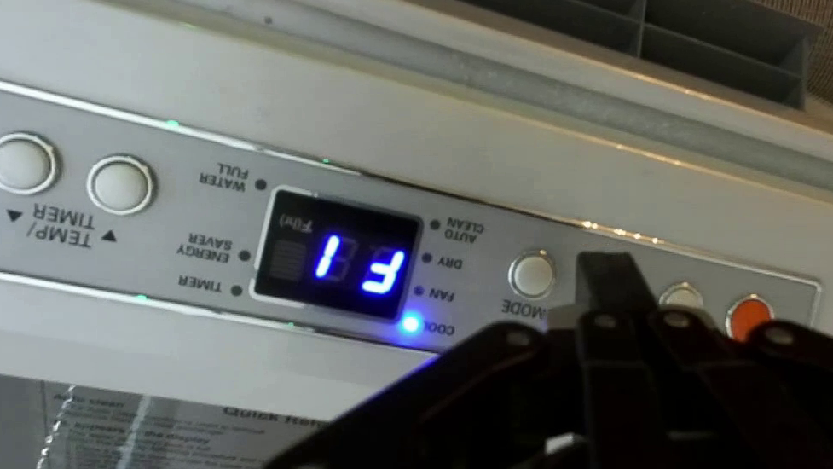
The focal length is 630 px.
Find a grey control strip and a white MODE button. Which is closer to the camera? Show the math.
Grey control strip: pixel (168, 210), depth ≈ 16.7 cm
White MODE button: pixel (531, 275), depth ≈ 19.0 cm
Depths: 16.7 < 19.0
Closer to the camera: grey control strip
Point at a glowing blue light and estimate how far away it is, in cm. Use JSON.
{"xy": [410, 323], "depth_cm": 18.6}
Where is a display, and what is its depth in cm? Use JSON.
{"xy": [338, 254], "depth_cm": 17.8}
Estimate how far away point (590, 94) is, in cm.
19.6
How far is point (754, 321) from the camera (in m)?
0.209
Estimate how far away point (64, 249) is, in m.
0.163
